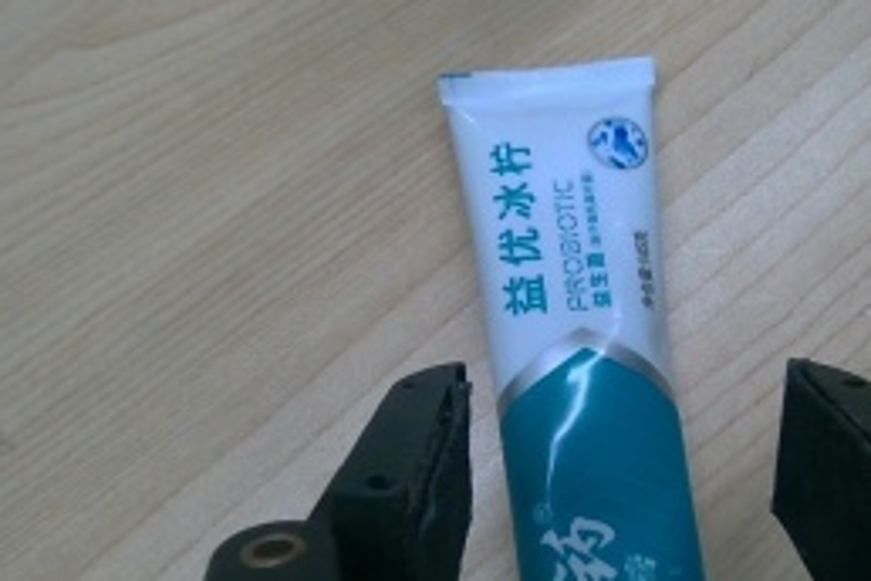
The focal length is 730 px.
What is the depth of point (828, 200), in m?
0.156
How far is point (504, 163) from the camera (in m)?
0.146
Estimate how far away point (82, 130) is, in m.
0.168
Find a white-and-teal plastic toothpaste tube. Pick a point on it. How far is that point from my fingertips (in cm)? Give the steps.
Where the fingertips would meet: at (617, 420), depth ≈ 11.2 cm
White-and-teal plastic toothpaste tube: at (551, 130), depth ≈ 14.9 cm
Forward = object depth - fingertip depth = 14.9 - 11.2 = 3.7 cm
Right of the fingertips ≈ -1.0 cm
Down from the fingertips ≈ -5.7 cm
Distance = sqrt(forward^2 + right^2 + down^2) = sqrt(3.7^2 + (-1.0)^2 + (-5.7)^2) = 6.9 cm
